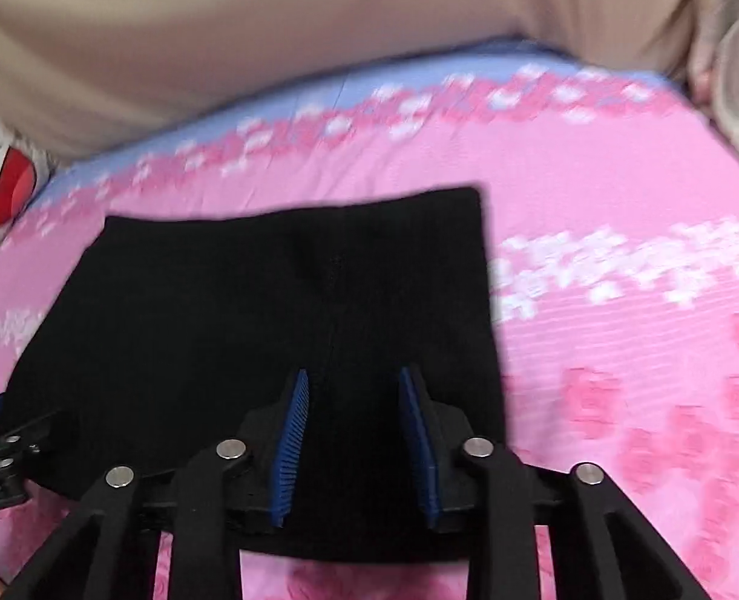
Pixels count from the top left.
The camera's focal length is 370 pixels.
3D dist point (347, 308) to point (477, 475): 12 cm.
3D dist point (540, 6) to point (94, 128): 74 cm.
3D dist point (552, 68) to point (152, 125): 63 cm.
camera depth of point (94, 128): 49 cm.
